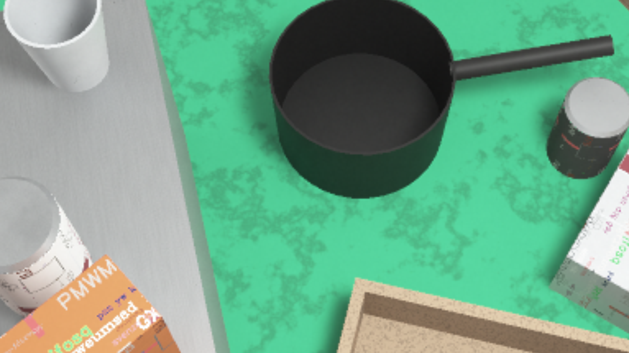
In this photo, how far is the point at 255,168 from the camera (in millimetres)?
1147

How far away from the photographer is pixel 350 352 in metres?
0.98

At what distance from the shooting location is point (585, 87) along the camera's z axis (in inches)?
41.63

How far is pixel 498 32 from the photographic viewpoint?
122.1cm

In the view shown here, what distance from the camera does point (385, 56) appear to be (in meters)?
1.20

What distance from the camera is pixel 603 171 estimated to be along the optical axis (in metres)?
1.14

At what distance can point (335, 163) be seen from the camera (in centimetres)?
105.2

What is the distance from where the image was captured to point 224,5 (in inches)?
49.03

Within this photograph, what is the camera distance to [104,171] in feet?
2.75
